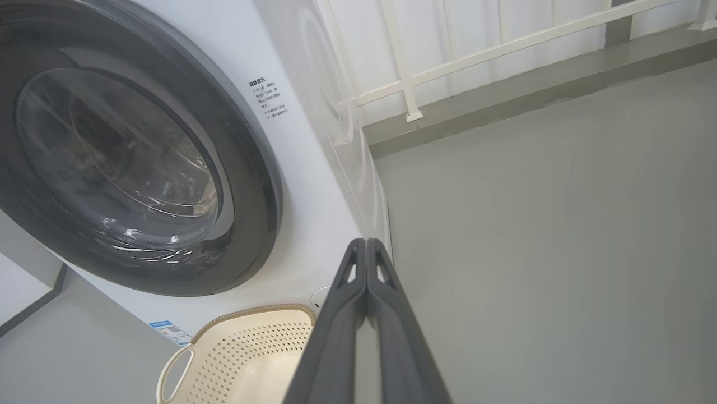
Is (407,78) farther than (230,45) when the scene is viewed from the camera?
Yes

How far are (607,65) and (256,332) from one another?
1.540 m

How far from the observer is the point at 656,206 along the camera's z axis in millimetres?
580

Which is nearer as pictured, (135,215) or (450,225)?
(135,215)

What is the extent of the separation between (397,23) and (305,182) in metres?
1.093

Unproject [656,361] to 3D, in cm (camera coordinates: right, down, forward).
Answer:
(45.5, 21.1, 38.6)

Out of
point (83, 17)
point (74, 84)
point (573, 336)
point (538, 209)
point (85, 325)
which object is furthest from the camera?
point (85, 325)

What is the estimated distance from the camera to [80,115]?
1.239 ft

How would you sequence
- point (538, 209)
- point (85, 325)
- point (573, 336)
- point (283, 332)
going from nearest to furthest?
point (573, 336) → point (283, 332) → point (538, 209) → point (85, 325)

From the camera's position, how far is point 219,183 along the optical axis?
38.7 centimetres

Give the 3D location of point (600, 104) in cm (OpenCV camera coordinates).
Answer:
(89.9, -43.4, 97.4)

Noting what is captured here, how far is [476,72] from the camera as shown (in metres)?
1.272

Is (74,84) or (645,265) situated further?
(645,265)

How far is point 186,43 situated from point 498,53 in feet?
4.078

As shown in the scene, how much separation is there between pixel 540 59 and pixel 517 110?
1.191ft

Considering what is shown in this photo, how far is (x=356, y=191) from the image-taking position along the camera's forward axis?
1.692ft

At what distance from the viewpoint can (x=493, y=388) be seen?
44.3 cm

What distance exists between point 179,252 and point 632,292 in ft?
2.671

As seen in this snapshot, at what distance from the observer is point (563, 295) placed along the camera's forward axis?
1.688ft

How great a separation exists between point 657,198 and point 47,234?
1241mm

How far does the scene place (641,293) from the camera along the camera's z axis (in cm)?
46.3

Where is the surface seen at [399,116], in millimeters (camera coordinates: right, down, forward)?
(213, -522, 1363)

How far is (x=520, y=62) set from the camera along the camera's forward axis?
123.5 cm
